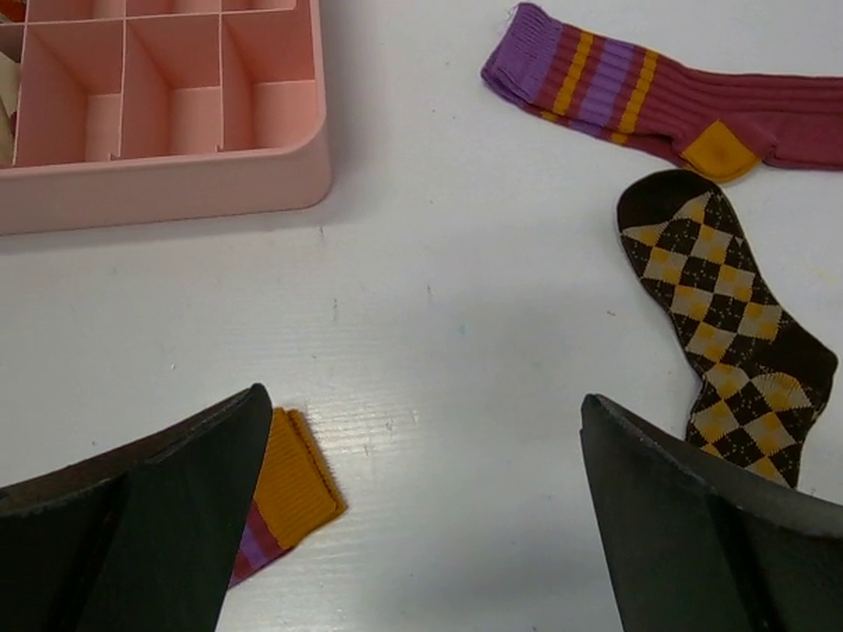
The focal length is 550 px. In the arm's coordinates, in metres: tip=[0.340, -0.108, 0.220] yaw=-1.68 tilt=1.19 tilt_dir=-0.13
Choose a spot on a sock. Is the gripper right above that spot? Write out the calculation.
Sock: pixel (765, 371)
Where the gripper would land: (414, 464)
Gap right in the image ≈ 0.227 m
Gap up in the image ≈ 0.062 m
Image right, in the arm's axes = (cos(yaw), sin(yaw)) = (cos(-1.68), sin(-1.68)) = (-0.109, -0.994)
Image up, in the arm's axes = (-sin(yaw), cos(yaw)) = (0.994, -0.109)
Move = gap right × image right + gap up × image up = 0.227 × (-0.109, -0.994) + 0.062 × (0.994, -0.109) = (0.037, -0.232) m
New position = tip + move = (0.340, -0.108) + (0.037, -0.232) = (0.377, -0.340) m
Distance to move = √(0.037² + (-0.232)²) = 0.235 m
Lined up (within 0.02 m)? 0.235 ≥ 0.02, so no
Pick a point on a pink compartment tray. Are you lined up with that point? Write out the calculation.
Pink compartment tray: pixel (165, 108)
Where the gripper would land: (414, 464)
Gap right in the image ≈ -0.186 m
Gap up in the image ≈ 0.241 m
Image right, in the arm's axes = (cos(yaw), sin(yaw)) = (cos(-1.68), sin(-1.68)) = (-0.109, -0.994)
Image up, in the arm's axes = (-sin(yaw), cos(yaw)) = (0.994, -0.109)
Move = gap right × image right + gap up × image up = -0.186 × (-0.109, -0.994) + 0.241 × (0.994, -0.109) = (0.260, 0.159) m
New position = tip + move = (0.340, -0.108) + (0.260, 0.159) = (0.600, 0.051) m
Distance to move = √(0.260² + 0.159²) = 0.305 m
Lined up (within 0.02 m)? 0.305 ≥ 0.02, so no
